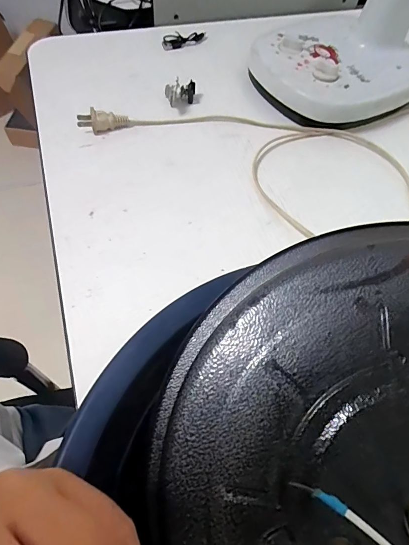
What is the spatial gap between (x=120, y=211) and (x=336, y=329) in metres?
0.246

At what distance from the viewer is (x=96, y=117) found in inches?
15.31

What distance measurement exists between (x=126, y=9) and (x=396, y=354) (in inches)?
24.91

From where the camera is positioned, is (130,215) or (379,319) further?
(130,215)

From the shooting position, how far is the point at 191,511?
162 millimetres

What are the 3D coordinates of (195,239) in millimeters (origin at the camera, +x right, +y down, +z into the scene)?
(-9, -32, 341)

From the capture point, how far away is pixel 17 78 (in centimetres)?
110.5

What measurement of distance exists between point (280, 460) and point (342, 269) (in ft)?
0.300

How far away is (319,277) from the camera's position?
0.569 ft

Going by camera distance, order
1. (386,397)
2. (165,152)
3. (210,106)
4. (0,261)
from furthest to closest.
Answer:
1. (0,261)
2. (210,106)
3. (165,152)
4. (386,397)

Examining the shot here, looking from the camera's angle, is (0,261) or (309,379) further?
(0,261)

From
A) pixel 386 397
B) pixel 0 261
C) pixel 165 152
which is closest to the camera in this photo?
pixel 386 397

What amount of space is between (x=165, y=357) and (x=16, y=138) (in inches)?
54.46

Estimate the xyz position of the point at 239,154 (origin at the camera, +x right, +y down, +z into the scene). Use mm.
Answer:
(40, -134, 396)

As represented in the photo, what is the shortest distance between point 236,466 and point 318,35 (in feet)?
1.679

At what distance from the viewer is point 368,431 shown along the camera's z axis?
0.500 feet

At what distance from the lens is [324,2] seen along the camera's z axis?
2.089ft

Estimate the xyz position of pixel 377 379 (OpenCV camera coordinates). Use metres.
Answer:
(0.076, 0.047, 0.157)

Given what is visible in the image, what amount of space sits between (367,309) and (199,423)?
96mm

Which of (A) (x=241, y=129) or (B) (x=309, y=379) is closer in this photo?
(B) (x=309, y=379)

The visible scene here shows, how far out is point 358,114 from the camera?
41.5 centimetres

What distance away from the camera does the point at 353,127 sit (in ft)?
1.412

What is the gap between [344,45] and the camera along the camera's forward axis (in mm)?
447
